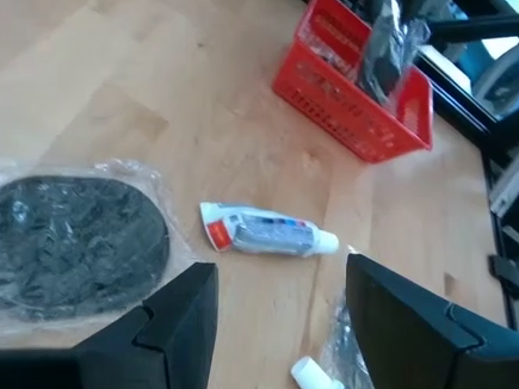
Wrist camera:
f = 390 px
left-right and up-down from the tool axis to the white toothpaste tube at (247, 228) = left by 0.8 centimetres, then down by 4.4 centimetres
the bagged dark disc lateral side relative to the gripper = left
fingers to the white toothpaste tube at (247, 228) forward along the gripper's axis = 12.5 centimetres
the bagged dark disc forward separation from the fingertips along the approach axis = 7.4 centimetres
